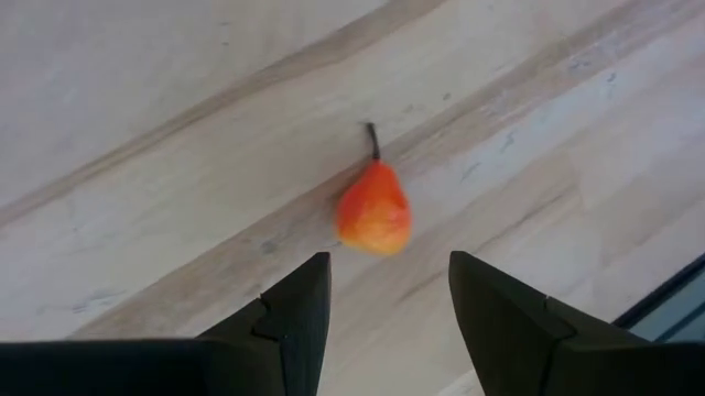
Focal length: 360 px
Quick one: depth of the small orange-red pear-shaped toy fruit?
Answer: 12.6cm
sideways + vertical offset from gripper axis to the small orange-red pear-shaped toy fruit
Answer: Left: 0.3cm, then up: 0.9cm
